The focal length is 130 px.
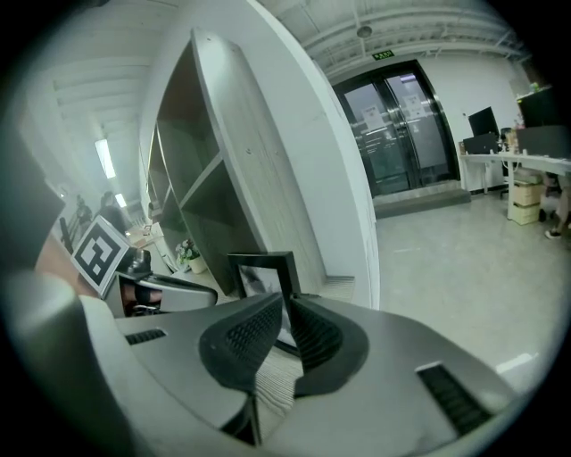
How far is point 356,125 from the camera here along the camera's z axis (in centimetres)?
210.2

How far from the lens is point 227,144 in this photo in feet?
0.438

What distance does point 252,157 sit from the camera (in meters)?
0.163

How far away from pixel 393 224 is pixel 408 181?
1063mm

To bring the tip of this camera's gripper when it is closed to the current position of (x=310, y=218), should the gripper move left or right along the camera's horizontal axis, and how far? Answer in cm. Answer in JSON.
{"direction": "right", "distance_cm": 5.6}

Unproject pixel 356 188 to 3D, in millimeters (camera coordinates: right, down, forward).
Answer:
(137, -70, 237)

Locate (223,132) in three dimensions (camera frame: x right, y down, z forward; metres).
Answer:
(-0.072, -0.108, 0.130)

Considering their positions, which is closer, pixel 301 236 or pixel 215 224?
pixel 301 236

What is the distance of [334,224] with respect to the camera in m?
0.245

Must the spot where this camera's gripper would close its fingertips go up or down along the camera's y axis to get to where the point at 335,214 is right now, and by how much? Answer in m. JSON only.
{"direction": "up", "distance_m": 0.072}

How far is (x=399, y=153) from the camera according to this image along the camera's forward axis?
1.905 m

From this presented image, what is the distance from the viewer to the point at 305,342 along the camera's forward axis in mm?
80

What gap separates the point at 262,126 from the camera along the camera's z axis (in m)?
0.191

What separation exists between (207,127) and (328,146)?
14.12 inches

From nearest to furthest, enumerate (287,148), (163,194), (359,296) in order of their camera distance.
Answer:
(287,148)
(359,296)
(163,194)

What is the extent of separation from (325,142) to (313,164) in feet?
0.141

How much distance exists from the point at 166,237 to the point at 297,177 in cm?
90.7

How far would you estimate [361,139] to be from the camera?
217.1cm

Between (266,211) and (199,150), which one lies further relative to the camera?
(199,150)

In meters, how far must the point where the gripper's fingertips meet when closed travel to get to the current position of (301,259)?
0.119

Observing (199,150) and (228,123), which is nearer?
(228,123)

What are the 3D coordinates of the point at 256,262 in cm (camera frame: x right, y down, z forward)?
(-3.6, 4.6, 16.0)

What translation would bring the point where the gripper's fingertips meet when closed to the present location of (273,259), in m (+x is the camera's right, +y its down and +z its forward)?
(-0.006, -0.017, 0.033)

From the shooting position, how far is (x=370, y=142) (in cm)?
211.5

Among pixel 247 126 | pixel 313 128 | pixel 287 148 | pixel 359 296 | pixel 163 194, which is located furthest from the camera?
pixel 163 194

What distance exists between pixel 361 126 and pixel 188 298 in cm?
322.5

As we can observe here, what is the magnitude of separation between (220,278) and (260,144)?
1.165 ft
